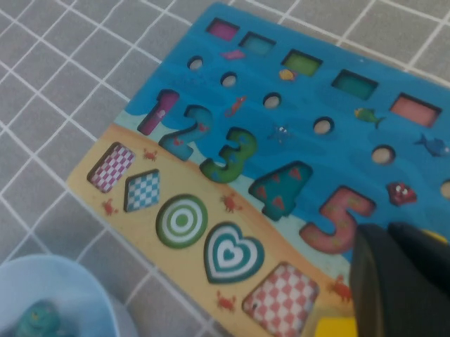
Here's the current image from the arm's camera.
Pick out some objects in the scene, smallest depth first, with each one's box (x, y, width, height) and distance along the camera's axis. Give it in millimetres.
- blue wooden puzzle board: [115, 4, 335, 256], 252 mm
- teal puzzle piece: [249, 161, 64, 60], 253 mm
- white bowl: [0, 255, 137, 82], 262 mm
- teal puzzle piece: [159, 105, 54, 56], 291 mm

